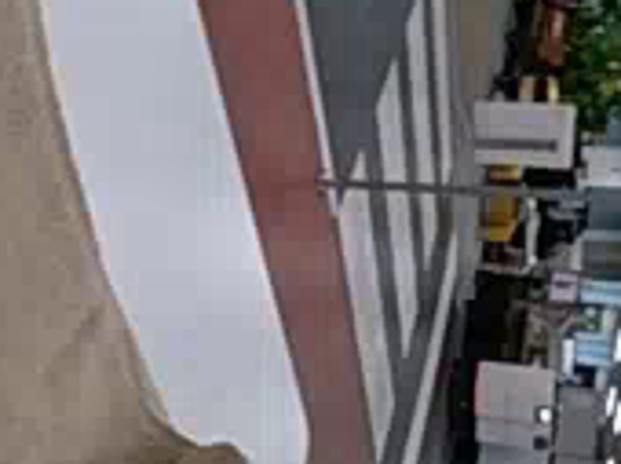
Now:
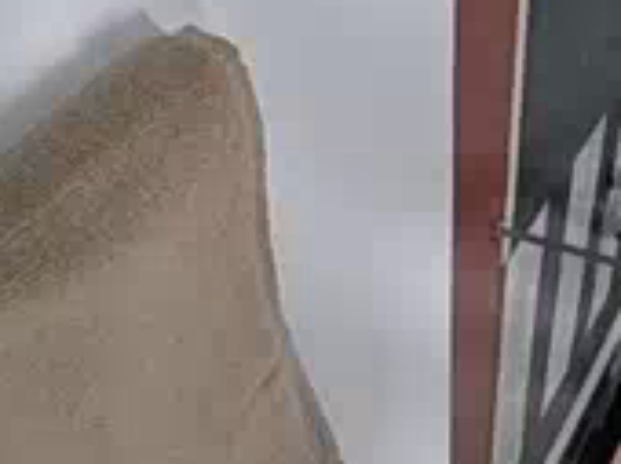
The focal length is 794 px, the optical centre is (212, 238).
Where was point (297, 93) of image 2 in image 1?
out of view
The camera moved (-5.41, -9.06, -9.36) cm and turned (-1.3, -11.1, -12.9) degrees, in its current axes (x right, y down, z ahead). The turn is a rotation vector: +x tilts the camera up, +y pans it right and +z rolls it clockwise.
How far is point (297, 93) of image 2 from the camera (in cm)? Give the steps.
Same point in image 1: out of view, so can't triangulate
Depth ≈ 39.8 cm
